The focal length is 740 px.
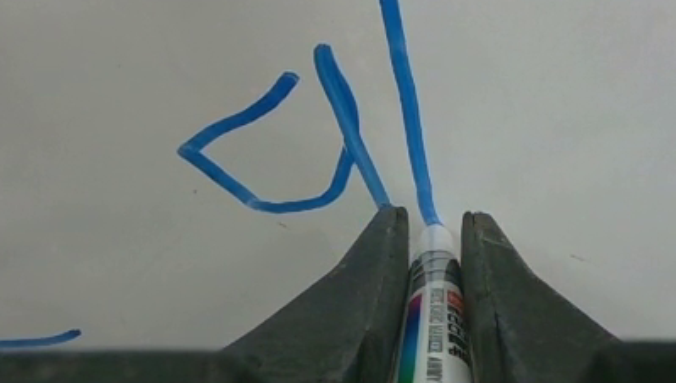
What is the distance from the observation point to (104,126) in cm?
15.6

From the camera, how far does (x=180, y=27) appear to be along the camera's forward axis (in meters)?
0.144

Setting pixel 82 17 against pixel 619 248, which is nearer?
pixel 82 17

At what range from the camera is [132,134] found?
6.19 inches

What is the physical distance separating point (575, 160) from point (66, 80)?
11.0 centimetres

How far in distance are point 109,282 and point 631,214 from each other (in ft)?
0.415

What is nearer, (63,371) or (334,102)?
(63,371)

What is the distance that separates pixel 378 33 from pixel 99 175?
0.216ft

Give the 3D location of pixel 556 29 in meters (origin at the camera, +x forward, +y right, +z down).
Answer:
(0.148, 0.046, -0.034)

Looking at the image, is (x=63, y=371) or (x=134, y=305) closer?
(x=63, y=371)

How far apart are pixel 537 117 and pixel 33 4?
10.3 centimetres

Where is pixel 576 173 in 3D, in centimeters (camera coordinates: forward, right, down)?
(17.0, 5.7, -0.4)

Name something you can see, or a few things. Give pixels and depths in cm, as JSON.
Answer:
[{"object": "white marker", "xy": [431, 358], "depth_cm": 9.6}, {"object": "long blue stroke", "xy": [397, 70], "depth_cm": 15.1}]

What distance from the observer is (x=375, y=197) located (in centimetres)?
17.0

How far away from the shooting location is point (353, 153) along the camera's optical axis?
0.534ft

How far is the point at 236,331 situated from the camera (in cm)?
19.1

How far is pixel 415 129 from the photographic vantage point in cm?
16.0

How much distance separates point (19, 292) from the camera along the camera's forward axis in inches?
7.11
